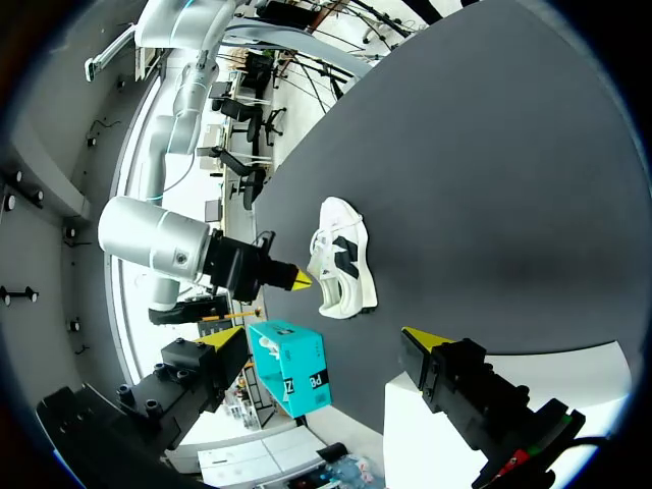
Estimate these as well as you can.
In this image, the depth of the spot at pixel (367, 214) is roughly 19.0 in.
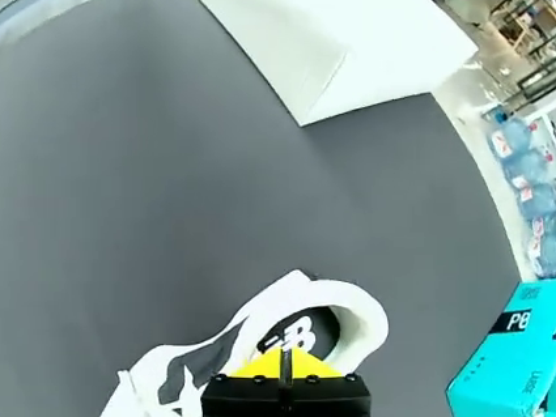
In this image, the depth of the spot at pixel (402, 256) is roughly 12.1 in.
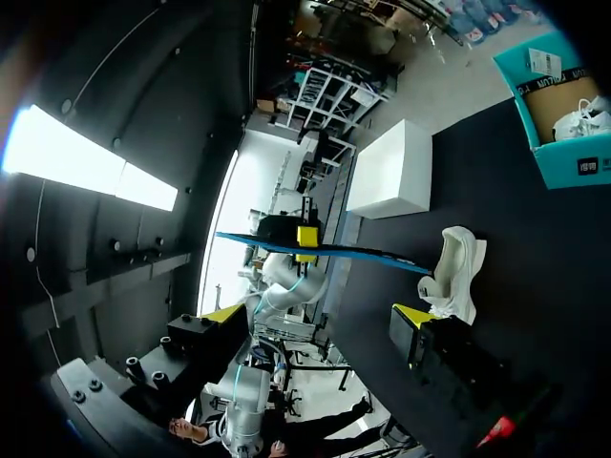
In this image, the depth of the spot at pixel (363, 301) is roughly 32.7 in.
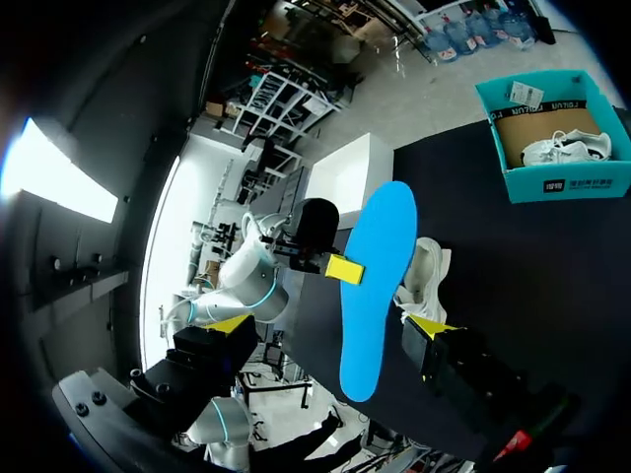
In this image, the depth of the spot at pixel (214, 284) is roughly 154.0 in.
